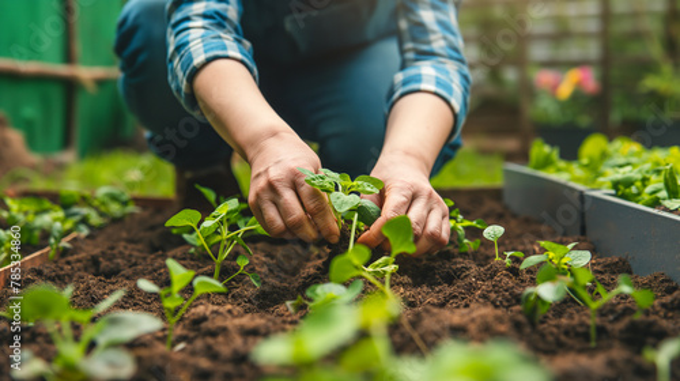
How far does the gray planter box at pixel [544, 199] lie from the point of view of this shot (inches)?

55.9 inches

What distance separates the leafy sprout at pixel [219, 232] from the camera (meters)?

1.046 meters

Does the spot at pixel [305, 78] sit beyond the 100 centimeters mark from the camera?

yep

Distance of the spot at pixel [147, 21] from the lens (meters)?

1.478 meters

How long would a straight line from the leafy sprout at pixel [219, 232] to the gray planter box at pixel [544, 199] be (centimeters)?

61.3 centimeters

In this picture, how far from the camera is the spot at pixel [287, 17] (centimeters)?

151.3 centimeters

